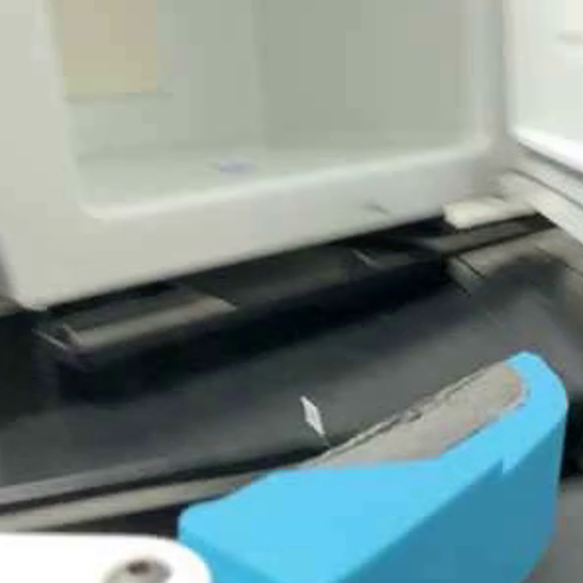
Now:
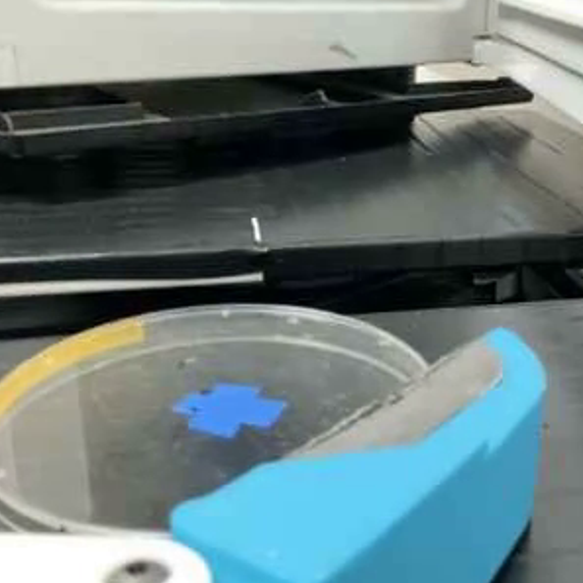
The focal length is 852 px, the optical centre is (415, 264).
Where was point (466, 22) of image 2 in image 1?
[491, 161]
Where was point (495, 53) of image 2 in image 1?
[524, 190]
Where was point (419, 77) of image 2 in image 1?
[450, 216]
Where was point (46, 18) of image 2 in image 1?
[99, 228]
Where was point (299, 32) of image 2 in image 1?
[333, 198]
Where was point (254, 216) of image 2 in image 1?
[309, 397]
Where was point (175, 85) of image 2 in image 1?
[222, 264]
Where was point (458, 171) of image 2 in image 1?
[501, 318]
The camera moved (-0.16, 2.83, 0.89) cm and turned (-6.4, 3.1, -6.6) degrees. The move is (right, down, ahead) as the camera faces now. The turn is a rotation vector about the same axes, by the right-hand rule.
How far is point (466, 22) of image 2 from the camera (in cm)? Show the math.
In image 1: (491, 161)
Lens distortion: small
With the camera's turn undone = (491, 161) rotated by (6.4, -3.1, 6.6) degrees = (463, 70)
Parallax in y = 70 − 22 = 48 px
Pixels from centre = 70 − 264 = -194 px
Depth = (focal length × move down − pixels from centre × move ahead) / parallax = (852 × 2.83 − (-194) × 0.89) / 48 = (2411.16 − (-172.66)) / 48 = 2583.82 / 48 = 53.8 cm
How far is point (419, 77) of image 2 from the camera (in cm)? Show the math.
In image 1: (450, 216)
Lens distortion: small
With the camera's turn undone = (450, 216) rotated by (6.4, -3.1, 6.6) degrees = (415, 122)
Parallax in y = 122 − 77 = 45 px
Pixels from centre = 122 − 264 = -142 px
Depth = (focal length × move down − pixels from centre × move ahead) / parallax = (852 × 2.83 − (-142) × 0.89) / 45 = (2411.16 − (-126.38)) / 45 = 2537.54 / 45 = 56.4 cm
